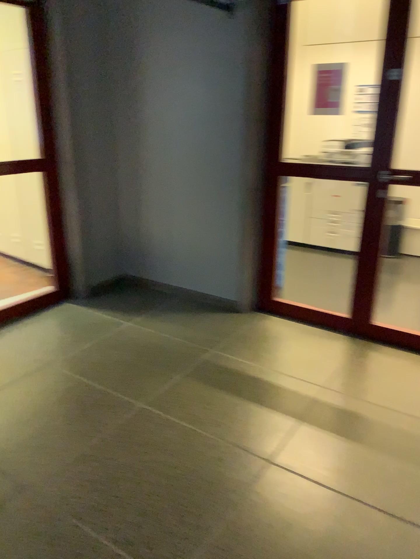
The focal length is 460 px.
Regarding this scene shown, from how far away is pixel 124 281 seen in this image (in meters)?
4.02

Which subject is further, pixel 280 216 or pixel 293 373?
pixel 280 216

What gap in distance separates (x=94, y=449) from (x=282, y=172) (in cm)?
209

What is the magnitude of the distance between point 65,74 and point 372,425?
2932mm

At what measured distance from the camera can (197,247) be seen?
361 centimetres

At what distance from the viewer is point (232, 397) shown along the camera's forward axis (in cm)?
243

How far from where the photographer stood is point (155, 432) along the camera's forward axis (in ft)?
7.07

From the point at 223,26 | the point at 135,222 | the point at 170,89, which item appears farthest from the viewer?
the point at 135,222

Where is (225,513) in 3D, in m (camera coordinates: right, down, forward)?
(0.06, 0.89, 1.72)

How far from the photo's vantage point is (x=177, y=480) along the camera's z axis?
1.87 meters

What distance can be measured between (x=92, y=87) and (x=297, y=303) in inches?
87.3

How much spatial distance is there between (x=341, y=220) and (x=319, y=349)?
2.36 m

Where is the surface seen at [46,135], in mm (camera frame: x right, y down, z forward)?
(-1168, -989, 3324)

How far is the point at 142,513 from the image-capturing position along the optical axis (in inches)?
67.7

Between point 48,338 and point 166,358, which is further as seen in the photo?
point 48,338

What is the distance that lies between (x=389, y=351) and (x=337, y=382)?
22.5 inches

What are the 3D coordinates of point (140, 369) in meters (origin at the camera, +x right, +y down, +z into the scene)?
(-0.40, 0.56, 2.70)

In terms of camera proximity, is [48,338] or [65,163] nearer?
[48,338]

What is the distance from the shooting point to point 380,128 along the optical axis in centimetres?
272

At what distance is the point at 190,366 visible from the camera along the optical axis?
8.96ft

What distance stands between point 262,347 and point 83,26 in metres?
2.57

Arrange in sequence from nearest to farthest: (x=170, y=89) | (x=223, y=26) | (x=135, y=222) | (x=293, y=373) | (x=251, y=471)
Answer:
(x=251, y=471) → (x=293, y=373) → (x=223, y=26) → (x=170, y=89) → (x=135, y=222)

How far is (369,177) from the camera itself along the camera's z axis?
9.22ft
